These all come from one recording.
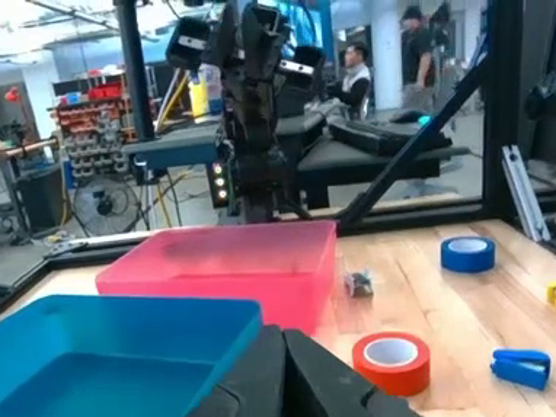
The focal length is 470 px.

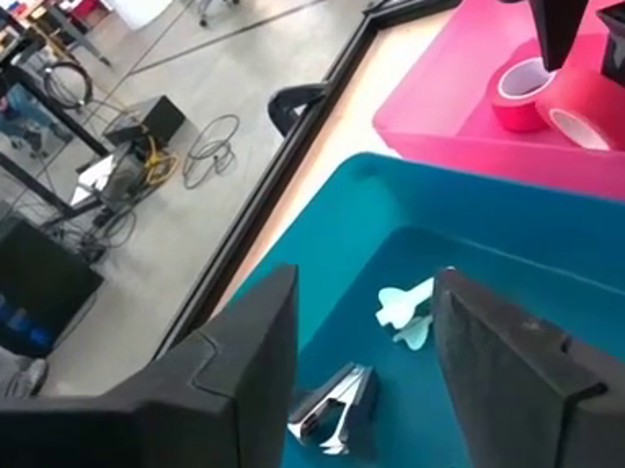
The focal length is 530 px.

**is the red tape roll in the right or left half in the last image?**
right

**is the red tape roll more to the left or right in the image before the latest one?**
right

